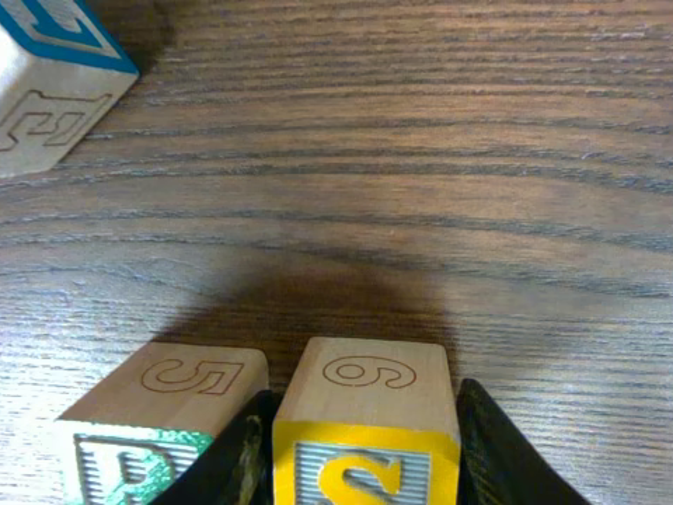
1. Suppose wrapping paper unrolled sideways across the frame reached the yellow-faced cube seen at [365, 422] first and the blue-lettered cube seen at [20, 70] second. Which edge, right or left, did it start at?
Right
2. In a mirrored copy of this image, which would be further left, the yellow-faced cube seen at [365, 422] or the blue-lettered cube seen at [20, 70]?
The yellow-faced cube
